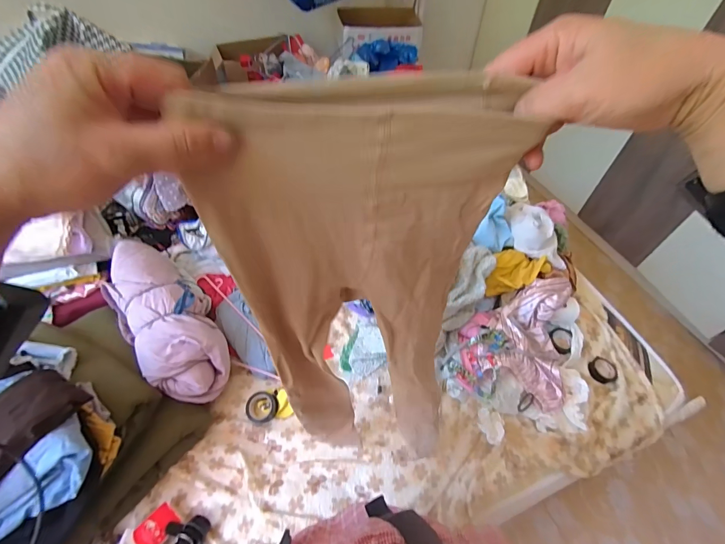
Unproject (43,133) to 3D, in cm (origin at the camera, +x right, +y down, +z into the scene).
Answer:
(-14.9, -6.5, 16.4)

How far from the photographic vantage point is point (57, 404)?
1.809 feet

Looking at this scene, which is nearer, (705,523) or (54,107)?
(54,107)

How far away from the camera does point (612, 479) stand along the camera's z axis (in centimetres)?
115.1

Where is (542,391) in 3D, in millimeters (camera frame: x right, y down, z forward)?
(427, 283, 828)

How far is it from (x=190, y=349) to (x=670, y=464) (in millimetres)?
1561

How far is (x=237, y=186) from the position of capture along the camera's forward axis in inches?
9.15

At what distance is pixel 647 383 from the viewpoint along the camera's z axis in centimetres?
89.0

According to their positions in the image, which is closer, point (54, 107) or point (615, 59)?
point (54, 107)

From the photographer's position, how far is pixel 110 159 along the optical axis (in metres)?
0.171

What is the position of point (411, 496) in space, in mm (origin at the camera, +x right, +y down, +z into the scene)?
(102, 469, 729)

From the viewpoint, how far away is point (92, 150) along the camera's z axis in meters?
0.170

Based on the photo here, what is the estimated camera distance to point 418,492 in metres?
0.733

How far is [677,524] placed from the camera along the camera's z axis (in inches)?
42.62

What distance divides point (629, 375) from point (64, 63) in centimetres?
116.1

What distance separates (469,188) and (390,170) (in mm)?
69

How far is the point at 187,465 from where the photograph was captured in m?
0.751

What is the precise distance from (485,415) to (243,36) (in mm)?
1673

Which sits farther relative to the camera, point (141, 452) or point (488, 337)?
point (488, 337)

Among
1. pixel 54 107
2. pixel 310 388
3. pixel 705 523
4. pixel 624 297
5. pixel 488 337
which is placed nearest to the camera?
pixel 54 107

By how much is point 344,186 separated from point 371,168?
23mm

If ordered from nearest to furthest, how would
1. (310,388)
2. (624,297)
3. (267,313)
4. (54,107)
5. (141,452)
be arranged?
(54,107) < (267,313) < (310,388) < (141,452) < (624,297)

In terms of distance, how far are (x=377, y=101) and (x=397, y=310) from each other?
215 millimetres
